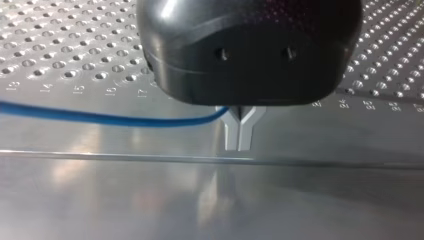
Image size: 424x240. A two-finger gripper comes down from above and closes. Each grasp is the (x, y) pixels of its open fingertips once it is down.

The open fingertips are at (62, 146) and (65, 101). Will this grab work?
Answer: Yes

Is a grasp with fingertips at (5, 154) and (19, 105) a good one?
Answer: No

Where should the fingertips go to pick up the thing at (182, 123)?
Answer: [[117, 151], [126, 110]]

